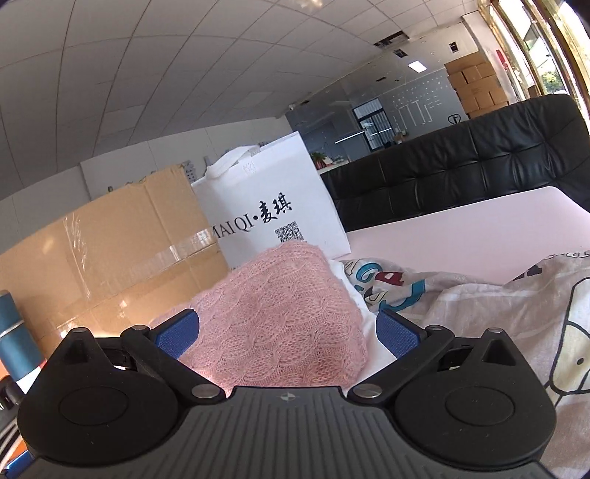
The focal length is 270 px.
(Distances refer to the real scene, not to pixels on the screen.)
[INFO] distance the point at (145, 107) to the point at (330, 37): 2.59 m.
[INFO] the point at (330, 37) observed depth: 2.89 m.
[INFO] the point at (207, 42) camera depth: 2.13 m.
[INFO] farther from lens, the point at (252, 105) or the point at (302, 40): The point at (252, 105).
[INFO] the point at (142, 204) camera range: 0.36 m.
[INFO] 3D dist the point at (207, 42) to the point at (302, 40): 1.34 m.
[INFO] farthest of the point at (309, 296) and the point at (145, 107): The point at (145, 107).
